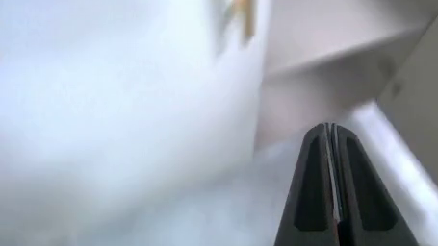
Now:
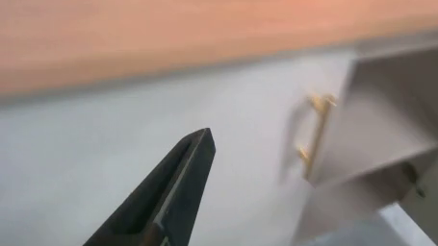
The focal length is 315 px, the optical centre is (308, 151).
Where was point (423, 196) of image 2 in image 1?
[397, 92]
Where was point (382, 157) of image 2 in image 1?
[354, 39]
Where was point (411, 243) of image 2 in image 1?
[385, 146]
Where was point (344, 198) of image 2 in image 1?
[313, 96]
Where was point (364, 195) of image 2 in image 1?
[336, 93]
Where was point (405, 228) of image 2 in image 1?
[380, 130]
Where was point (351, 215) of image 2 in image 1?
[321, 115]
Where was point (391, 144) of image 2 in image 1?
[365, 24]
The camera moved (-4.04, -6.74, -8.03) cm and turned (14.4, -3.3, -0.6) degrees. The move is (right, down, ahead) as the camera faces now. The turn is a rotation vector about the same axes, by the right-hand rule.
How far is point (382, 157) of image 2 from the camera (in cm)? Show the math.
Match in image 1: (354, 39)
Lens distortion: small
Without the rotation = (354, 39) rotated by (-14.4, 3.3, 0.6) degrees = (370, 122)
Shift in y = 122 − 157 = -35 px
Pixels from centre = 122 − 151 = -29 px
Depth = (focal length × move down − pixels from centre × move ahead) ÷ shift = (315 × (-6.74) − (-29) × (-8.03)) ÷ (-35) = (-2123.1 − 232.87) ÷ (-35) = -2355.97 ÷ (-35) = 67.3 cm
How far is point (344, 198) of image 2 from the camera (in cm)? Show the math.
Match in image 1: (313, 96)
Lens distortion: small
Without the rotation = (313, 96) rotated by (-14.4, 3.3, 0.6) degrees = (331, 176)
Shift in y = 176 − 198 = -22 px
Pixels from centre = 176 − 151 = 25 px
Depth = (focal length × move down − pixels from centre × move ahead) ÷ shift = (315 × (-6.74) − 25 × (-8.03)) ÷ (-22) = (-2123.1 − (-200.75)) ÷ (-22) = -1922.35 ÷ (-22) = 87.4 cm
